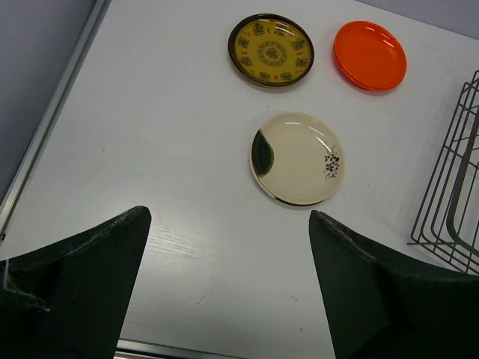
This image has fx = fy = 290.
Is the width of the patterned plate located at (270, 48) greater than 8 cm? (yes/no)

Yes.

Relative to the dish rack located at (441, 209), which way is the cream plate located at (296, 155) in the photo: right or left?

Left.

Using the patterned plate located at (270, 48) as the anchor, which vertical direction in the image is the cream plate located at (296, 155)? Answer up or down.

Down.

Is the cream plate located at (296, 155) too wide to be grasped by fingers that can open only to 30 cm? (yes/no)

No.

